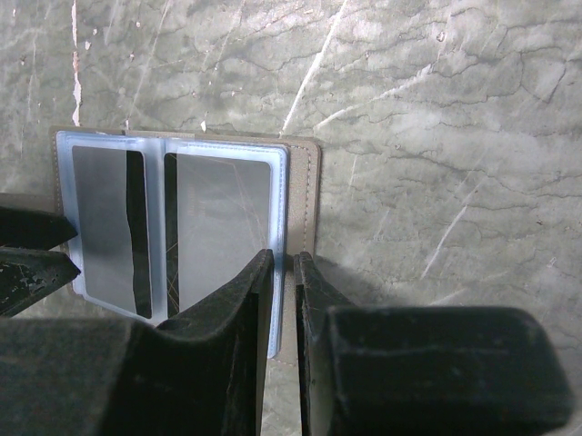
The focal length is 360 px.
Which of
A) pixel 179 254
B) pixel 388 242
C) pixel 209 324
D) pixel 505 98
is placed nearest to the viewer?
pixel 209 324

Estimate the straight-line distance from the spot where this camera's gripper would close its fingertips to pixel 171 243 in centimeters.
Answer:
6.3

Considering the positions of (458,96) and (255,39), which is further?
(255,39)

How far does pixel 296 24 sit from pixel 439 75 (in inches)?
2.28

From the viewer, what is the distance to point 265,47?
0.144 m

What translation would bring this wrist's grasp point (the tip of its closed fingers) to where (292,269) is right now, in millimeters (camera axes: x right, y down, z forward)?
(1, 6, 5)

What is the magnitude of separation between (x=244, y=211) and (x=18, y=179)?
0.169m

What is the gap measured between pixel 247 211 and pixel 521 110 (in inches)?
4.22

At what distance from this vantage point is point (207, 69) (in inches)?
6.15

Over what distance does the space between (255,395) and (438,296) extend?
0.259 ft

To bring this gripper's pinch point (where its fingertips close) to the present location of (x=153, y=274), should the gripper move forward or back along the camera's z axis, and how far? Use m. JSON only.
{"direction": "forward", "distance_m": 0.032}

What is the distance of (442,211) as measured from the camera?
12.9 centimetres

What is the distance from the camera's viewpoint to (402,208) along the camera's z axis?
0.135 metres

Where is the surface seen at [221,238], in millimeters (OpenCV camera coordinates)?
(-35, 10, 162)

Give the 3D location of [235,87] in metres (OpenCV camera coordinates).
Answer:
(-0.027, -0.055, 0.153)

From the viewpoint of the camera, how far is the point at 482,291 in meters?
0.129

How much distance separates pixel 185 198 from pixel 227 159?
29mm

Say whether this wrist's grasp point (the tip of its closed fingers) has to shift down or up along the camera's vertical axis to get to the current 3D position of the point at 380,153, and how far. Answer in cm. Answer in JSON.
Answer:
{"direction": "up", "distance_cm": 4.0}

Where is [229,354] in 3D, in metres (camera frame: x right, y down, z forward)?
(-0.012, 0.024, 0.063)

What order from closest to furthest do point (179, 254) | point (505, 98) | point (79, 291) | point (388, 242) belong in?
point (505, 98)
point (388, 242)
point (179, 254)
point (79, 291)

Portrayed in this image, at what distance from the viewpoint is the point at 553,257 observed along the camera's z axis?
11.8cm

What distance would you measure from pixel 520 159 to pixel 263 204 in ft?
0.315

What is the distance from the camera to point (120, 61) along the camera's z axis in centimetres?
17.4

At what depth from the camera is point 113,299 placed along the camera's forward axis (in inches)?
7.76

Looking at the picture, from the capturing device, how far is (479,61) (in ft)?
0.381

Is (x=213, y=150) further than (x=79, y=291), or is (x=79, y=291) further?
(x=79, y=291)
